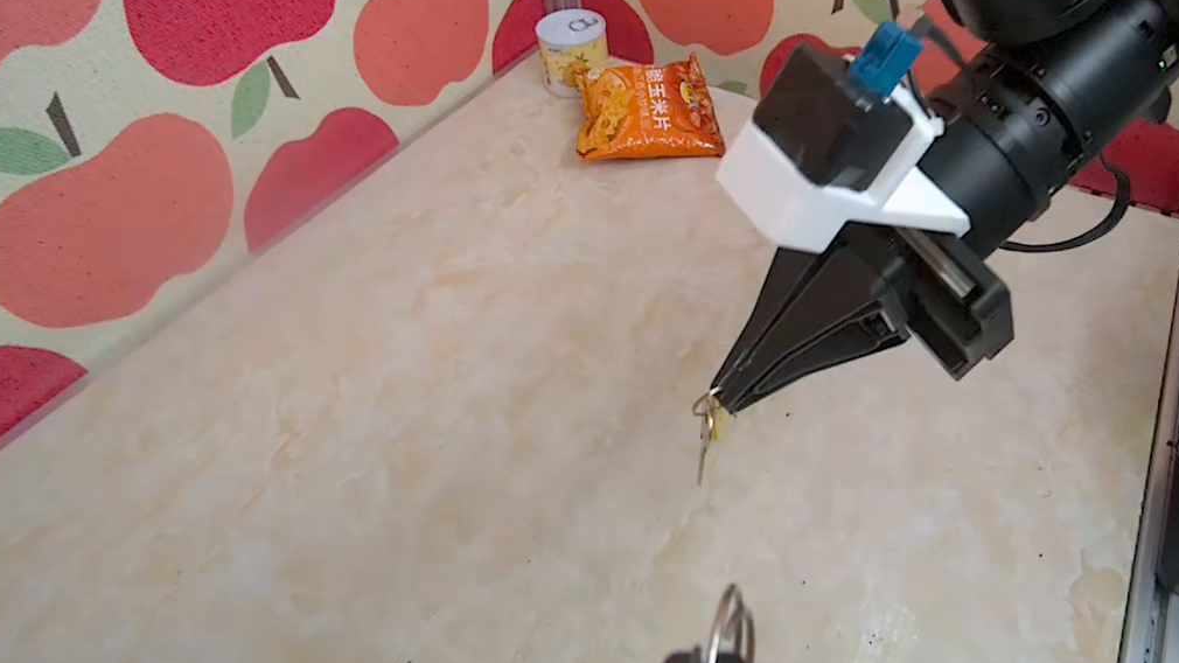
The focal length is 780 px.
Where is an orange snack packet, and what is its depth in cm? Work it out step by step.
Pixel: (653, 117)
Opposite edges: (585, 111), (712, 105)
Size in pixels = √((712 - 585)² + (111 - 105)²) = 127 px
Real size ≈ 12.8 cm
Depth = focal length · real size / size in pixels = 780 · 12.8 / 127 = 78.6 cm
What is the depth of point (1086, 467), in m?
0.514
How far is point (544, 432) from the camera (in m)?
0.550
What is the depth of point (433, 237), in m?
0.703
